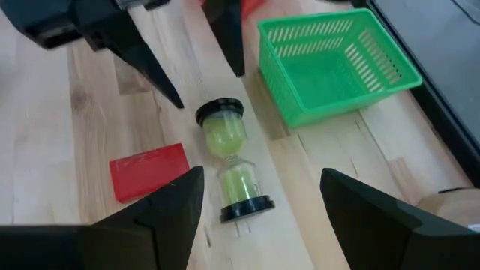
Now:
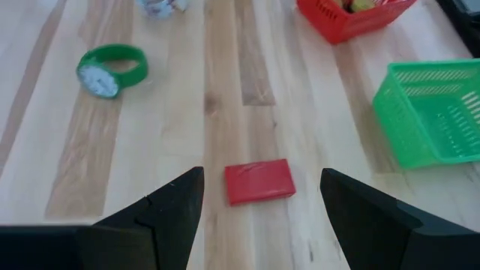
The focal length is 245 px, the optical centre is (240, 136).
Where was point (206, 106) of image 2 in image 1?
[74, 103]
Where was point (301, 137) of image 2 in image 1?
[190, 118]
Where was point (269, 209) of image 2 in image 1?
hidden
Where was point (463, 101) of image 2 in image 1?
[346, 54]
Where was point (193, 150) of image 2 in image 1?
[61, 156]
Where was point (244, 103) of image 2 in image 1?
[122, 93]
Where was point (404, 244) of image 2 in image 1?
on the gripper
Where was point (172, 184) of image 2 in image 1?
on the gripper
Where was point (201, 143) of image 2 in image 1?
[71, 147]
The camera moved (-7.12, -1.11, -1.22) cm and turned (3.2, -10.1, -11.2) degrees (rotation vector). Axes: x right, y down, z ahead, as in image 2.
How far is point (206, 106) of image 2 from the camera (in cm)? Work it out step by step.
Same point in image 1: (74, 103)
Lens distortion: small
Corrected for the turn = (74, 103) rotated by (-3.2, 10.1, 11.2) degrees = (139, 95)
Shift in x = 139 - 206 = -67 px
Pixels from centre = 139 - 240 = -101 px
Depth = (focal length × move right - pixels from centre × move ahead) / shift = (245 × (-7.12) - (-101) × (-1.22)) / (-67) = (-1744.4 - 123.22) / (-67) = -1867.62 / (-67) = 27.9 cm
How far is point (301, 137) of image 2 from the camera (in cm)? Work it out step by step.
Same point in image 1: (190, 118)
Lens distortion: small
Corrected for the turn = (190, 118) rotated by (-3.2, 10.1, 11.2) degrees = (237, 127)
Shift in x = 237 - 301 = -64 px
Pixels from centre = 237 - 240 = -3 px
Depth = (focal length × move right - pixels from centre × move ahead) / shift = (245 × (-7.12) - (-3) × (-1.22)) / (-64) = (-1744.4 - 3.66) / (-64) = -1748.06 / (-64) = 27.3 cm
